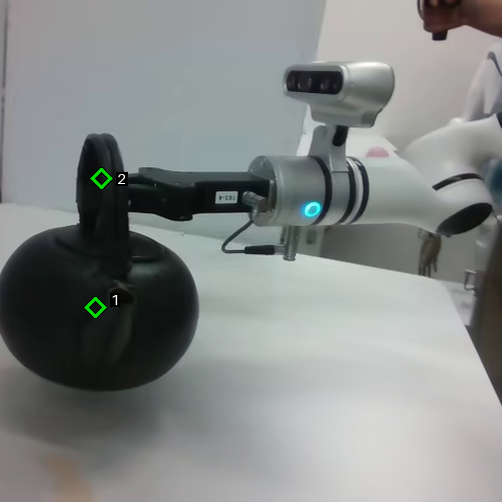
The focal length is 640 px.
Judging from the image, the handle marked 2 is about 0.073 m long.
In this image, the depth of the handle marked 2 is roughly 0.361 m.
